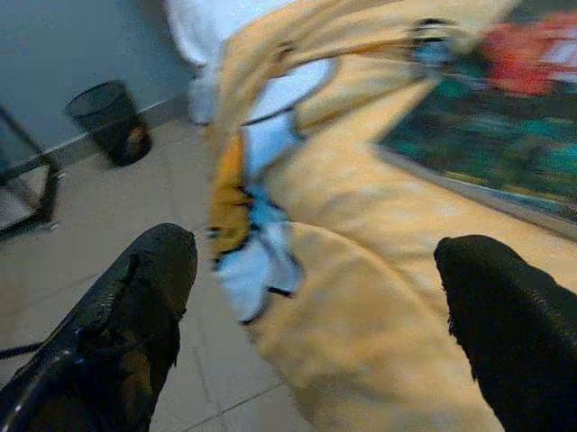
Judge whether the book at (487,135) lies more than 10 centimetres away from the camera. Answer in JSON.
Answer: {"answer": true}
Which is further off, the spot at pixel (399,98) or the spot at pixel (348,371)? Answer in JSON.
Answer: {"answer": "spot at pixel (399,98)"}
If I drew a straight line from the spot at pixel (215,229) to the spot at pixel (399,98), how long would it be? Give it in centimeters. Answer in JSON.
Answer: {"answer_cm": 21.1}
distance from camera to the spot at pixel (313,330)? Give it in centimeters. Answer in JSON.
Answer: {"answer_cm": 25.2}
How far away does the spot at pixel (382,263) sit from the point where this was shot? Give it in centimeters. Answer in JSON.
Answer: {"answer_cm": 22.1}
Give the depth of the spot at pixel (491,137) relative to the camera. Give it in centimeters. Answer in JSON.
Answer: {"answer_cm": 23.1}
Is the spot at pixel (215,229) nearer to the camera than the spot at pixel (516,76), or the other way round? Answer in JSON.
Answer: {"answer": "spot at pixel (516,76)"}
